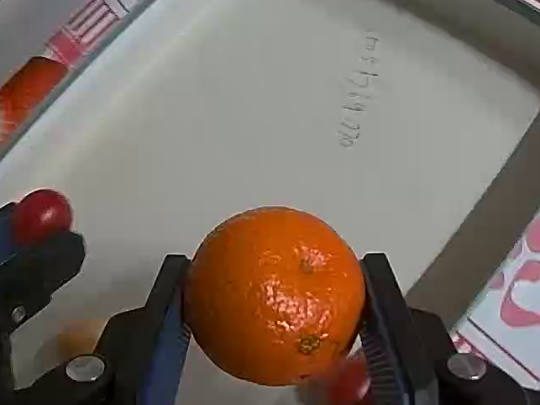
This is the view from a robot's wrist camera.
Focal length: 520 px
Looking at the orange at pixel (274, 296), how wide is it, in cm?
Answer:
I'd put it at 3.6 centimeters.
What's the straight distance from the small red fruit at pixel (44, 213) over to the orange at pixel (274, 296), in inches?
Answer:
Just about 4.0 inches.
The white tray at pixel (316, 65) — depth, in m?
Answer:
It's 0.246 meters away.
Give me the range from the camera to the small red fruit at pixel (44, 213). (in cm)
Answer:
Depth: 16.0 centimeters.
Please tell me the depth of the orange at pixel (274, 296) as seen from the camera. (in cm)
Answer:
9.5 centimeters, roughly.
